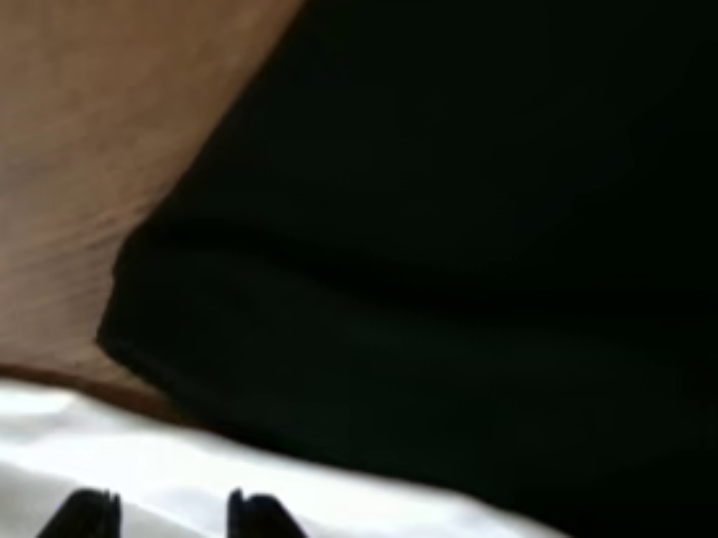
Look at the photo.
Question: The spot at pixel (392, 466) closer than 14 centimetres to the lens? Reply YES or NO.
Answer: NO

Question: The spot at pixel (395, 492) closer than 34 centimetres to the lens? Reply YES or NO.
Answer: YES

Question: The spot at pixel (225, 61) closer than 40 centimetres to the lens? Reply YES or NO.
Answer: YES

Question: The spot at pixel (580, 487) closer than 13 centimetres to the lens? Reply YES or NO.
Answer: NO

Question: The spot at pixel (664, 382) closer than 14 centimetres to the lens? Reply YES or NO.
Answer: NO

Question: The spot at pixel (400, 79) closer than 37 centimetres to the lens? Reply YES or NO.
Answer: YES

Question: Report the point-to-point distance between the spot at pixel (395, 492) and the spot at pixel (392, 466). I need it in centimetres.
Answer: roughly 0.6 centimetres

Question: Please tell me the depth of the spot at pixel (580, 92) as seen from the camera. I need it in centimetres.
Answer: roughly 17.7 centimetres

